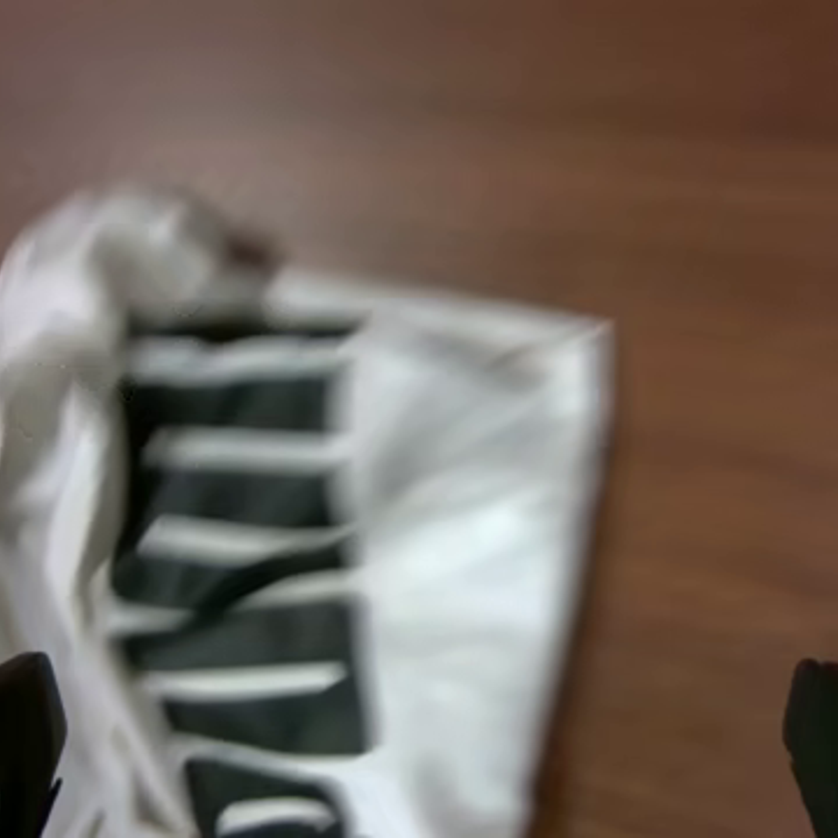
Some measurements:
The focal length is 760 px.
Moving straight along its axis, the tool tip reaches the level of the white fabric at (x=471, y=406) after 16.7 centimeters.
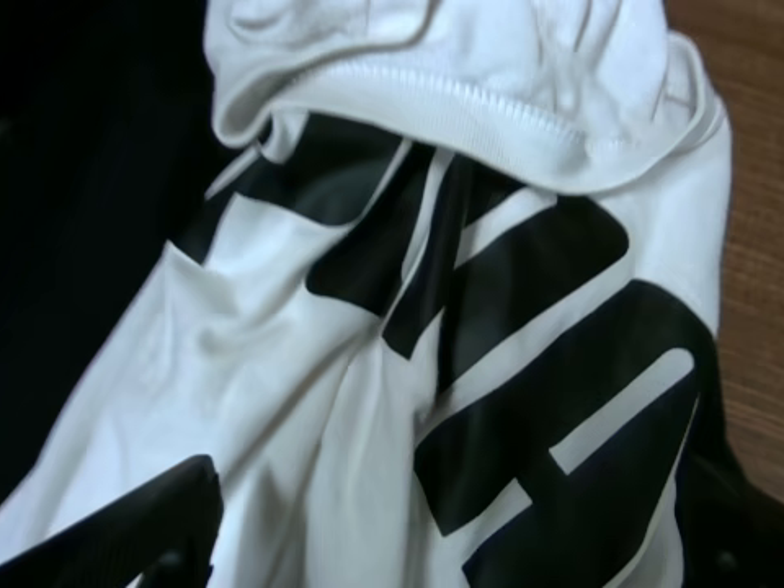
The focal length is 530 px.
Moving straight along its axis, the tool tip reaches the level of the black garment at (x=62, y=201) after 7.8 centimeters.
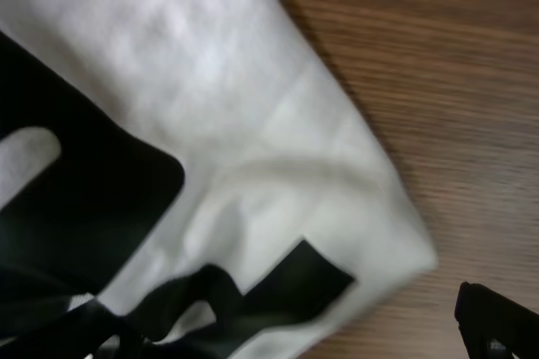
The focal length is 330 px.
Moving straight along its axis, the tool tip reaches the level of the white fabric at (x=202, y=71) after 3.6 centimeters.
